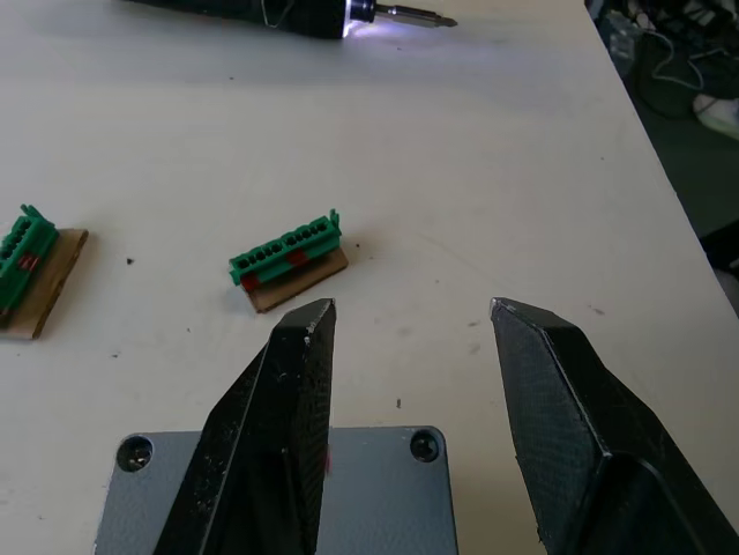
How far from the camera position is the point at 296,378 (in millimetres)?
67

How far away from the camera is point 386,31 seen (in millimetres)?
296

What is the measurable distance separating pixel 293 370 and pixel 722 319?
8.34 inches

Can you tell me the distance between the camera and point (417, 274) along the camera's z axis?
199 millimetres

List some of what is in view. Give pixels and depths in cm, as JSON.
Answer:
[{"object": "flat grey lid", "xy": [381, 491], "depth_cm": 10.5}]

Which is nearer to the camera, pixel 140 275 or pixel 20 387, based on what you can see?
pixel 20 387

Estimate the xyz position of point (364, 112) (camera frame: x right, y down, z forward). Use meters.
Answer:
(-0.003, -0.091, 0.252)

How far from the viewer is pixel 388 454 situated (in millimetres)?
109

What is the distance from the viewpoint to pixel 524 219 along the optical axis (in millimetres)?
220

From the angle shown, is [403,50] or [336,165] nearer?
[336,165]

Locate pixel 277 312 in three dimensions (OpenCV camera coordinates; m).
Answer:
(-0.037, 0.015, 0.185)

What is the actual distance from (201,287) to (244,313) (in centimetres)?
2.2

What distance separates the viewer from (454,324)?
18.7 centimetres

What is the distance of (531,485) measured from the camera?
78 mm

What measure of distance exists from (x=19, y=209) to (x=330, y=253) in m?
0.142

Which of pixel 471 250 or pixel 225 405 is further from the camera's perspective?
pixel 471 250

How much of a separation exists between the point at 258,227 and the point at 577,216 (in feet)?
0.507

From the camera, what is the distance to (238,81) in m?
0.257
